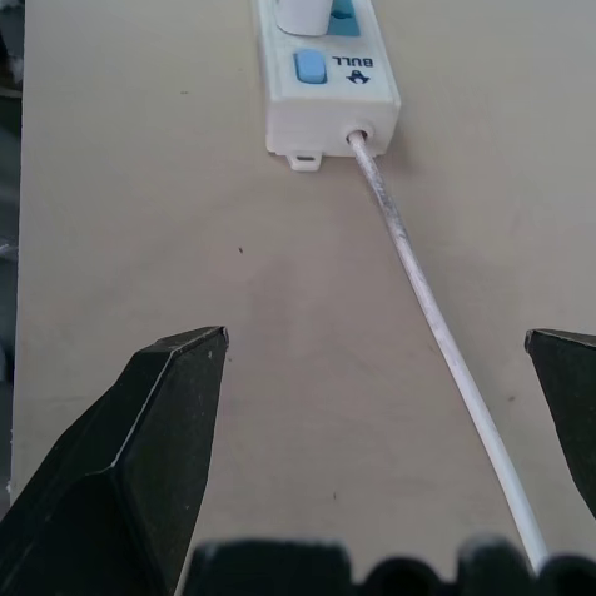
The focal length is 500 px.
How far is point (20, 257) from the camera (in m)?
0.196
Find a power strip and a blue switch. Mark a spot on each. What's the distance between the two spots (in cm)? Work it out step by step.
Power strip: pixel (329, 83), depth ≈ 21.3 cm
Blue switch: pixel (311, 63), depth ≈ 21.2 cm
Offset in the image plane ≈ 1.2 cm
Depth offset = 21.3 − 21.2 = 0.1 cm
Total distance = √(offset in the image plane² + depth offset²) = √(1.2² + 0.1²) = 1.2 cm
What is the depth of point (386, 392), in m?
0.197
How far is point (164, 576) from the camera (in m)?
0.067
